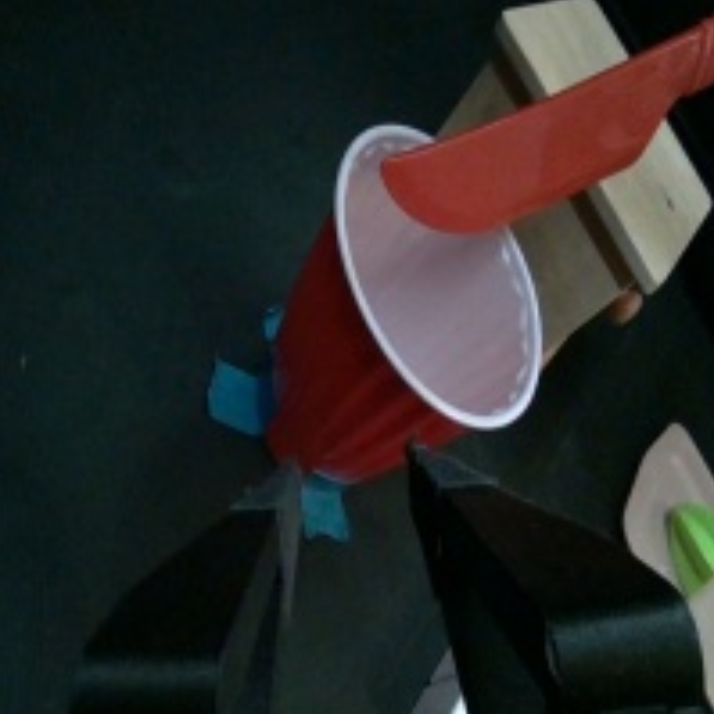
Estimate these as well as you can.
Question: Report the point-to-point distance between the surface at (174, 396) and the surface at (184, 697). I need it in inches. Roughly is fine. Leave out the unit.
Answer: 9

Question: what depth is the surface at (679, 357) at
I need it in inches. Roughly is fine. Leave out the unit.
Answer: 23

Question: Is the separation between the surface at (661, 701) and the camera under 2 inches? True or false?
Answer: False

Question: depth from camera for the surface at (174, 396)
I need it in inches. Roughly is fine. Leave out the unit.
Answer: 11

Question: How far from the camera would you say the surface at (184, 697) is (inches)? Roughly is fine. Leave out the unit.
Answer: 3

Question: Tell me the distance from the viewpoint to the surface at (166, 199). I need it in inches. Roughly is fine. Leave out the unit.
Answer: 13

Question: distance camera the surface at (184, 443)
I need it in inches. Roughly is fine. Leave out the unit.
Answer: 11

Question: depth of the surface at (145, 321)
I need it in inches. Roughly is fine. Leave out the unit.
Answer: 12

